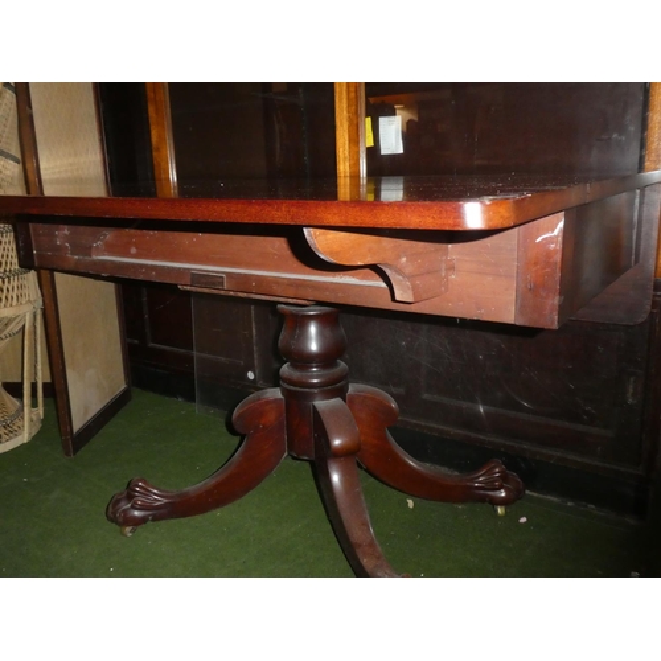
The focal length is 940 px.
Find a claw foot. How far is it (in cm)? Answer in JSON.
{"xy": [136, 505], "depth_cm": 176.9}
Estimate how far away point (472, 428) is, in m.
1.968
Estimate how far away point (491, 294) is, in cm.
128.4
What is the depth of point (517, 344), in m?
1.866
